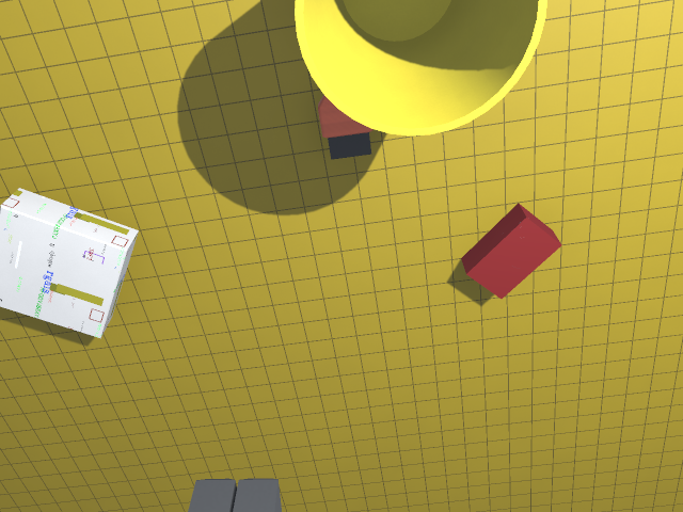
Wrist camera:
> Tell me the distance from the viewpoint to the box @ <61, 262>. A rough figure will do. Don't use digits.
Thirty-four centimetres
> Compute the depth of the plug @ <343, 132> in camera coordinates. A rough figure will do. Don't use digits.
Thirty-two centimetres
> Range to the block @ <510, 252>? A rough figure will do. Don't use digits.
Thirty-five centimetres
